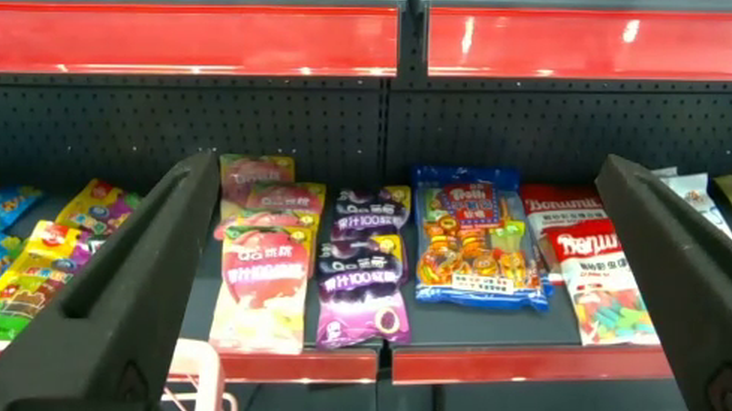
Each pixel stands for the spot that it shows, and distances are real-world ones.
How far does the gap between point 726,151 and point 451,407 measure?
0.646 metres

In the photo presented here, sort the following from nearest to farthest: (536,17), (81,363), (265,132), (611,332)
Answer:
(81,363)
(536,17)
(611,332)
(265,132)

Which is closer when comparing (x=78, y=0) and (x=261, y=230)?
(x=78, y=0)

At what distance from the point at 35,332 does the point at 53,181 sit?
0.820 meters

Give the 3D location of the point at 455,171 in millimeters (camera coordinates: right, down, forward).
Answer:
(136, -52, 729)

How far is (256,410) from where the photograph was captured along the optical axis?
2.990 feet

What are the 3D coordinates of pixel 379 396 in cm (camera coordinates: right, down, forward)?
(2.6, 36.4, 93.0)

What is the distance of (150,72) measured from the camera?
289 millimetres

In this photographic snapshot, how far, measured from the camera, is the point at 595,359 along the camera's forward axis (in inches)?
22.93

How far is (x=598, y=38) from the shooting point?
279mm

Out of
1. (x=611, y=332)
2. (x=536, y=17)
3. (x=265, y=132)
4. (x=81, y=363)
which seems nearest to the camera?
(x=81, y=363)

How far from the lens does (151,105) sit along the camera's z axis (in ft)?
2.190

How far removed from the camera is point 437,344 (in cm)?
57.5

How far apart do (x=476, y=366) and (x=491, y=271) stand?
0.117 meters

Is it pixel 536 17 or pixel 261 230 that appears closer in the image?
pixel 536 17

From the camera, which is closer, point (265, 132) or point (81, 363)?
point (81, 363)

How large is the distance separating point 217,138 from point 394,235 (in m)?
0.293

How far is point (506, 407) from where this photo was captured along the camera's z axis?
928 millimetres

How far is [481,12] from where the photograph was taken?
275mm

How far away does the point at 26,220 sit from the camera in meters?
0.735

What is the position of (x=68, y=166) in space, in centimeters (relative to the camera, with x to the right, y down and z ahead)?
(-45.3, -5.9, 74.3)

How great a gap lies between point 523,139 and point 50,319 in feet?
2.340

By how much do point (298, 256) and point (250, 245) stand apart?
6.5 centimetres
